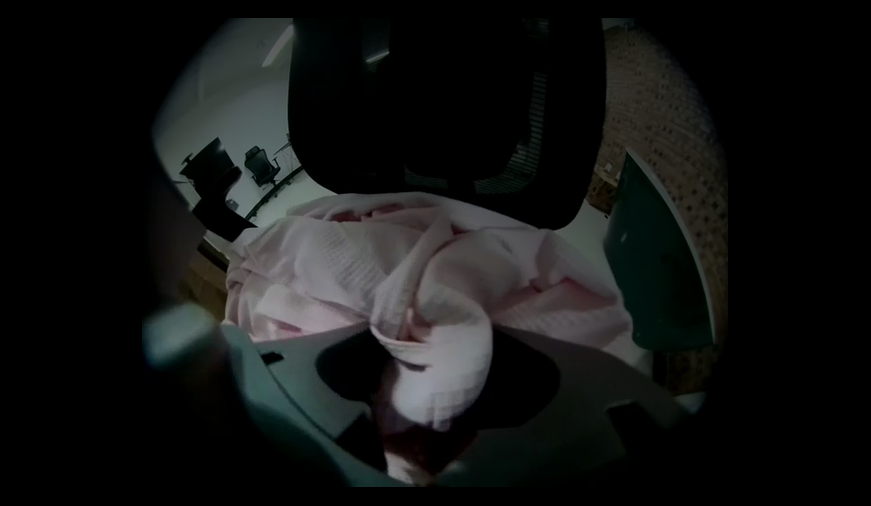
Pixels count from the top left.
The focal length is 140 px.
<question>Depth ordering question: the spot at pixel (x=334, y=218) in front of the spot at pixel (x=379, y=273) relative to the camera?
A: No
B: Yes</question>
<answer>A</answer>
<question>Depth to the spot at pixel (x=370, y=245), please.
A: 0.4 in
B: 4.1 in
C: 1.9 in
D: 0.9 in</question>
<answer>B</answer>
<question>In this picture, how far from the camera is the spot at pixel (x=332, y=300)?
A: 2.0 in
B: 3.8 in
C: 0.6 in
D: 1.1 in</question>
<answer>B</answer>
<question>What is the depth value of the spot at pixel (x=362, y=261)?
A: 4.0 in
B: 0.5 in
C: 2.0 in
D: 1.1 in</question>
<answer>A</answer>
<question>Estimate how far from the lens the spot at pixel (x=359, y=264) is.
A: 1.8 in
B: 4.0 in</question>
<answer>B</answer>
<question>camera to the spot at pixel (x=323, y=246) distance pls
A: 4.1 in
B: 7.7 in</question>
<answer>A</answer>
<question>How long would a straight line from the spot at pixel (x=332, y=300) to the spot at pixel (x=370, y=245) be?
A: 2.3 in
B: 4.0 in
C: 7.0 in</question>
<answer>A</answer>
